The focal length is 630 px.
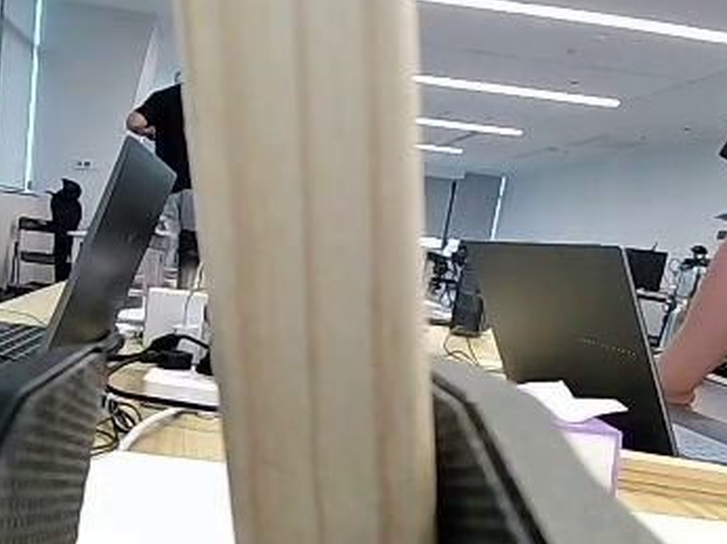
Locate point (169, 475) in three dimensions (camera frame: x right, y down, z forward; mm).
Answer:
(-136, 143, 420)

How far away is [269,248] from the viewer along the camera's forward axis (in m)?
0.063

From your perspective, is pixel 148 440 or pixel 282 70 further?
pixel 148 440

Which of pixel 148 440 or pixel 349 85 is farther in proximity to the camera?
pixel 148 440

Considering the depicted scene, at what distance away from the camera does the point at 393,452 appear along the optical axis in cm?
6.6

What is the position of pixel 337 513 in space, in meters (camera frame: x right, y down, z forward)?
(-0.003, 0.025, 0.065)

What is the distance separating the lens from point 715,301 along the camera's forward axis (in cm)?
96.6

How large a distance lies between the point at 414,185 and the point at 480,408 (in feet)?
0.088

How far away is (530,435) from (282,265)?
0.033 m

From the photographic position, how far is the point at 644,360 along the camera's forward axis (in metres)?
0.693

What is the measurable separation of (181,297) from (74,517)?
0.639 meters

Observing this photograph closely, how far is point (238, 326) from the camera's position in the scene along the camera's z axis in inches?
2.46

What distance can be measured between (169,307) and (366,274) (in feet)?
2.231

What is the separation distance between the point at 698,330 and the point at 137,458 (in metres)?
0.820

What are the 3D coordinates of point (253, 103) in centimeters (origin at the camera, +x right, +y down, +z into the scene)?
(-1.1, -1.6, 6.1)

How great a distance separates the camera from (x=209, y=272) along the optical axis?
0.063m

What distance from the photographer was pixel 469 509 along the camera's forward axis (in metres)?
0.067

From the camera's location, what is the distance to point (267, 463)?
0.209 feet

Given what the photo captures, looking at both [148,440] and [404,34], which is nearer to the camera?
[404,34]

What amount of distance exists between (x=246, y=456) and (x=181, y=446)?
1.592 ft

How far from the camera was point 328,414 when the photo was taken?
0.064 m
